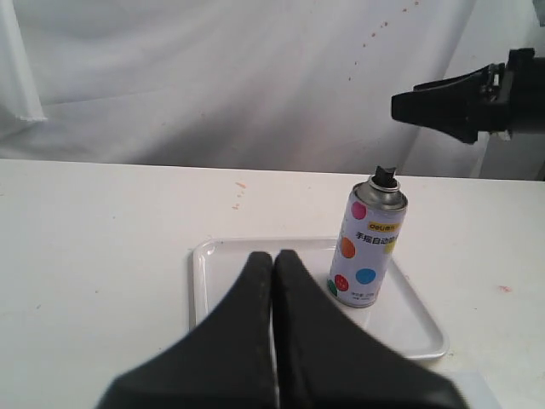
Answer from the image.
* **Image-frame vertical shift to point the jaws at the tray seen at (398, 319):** down
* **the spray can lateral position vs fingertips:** right: 10.5 cm
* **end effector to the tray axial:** 29.3 cm
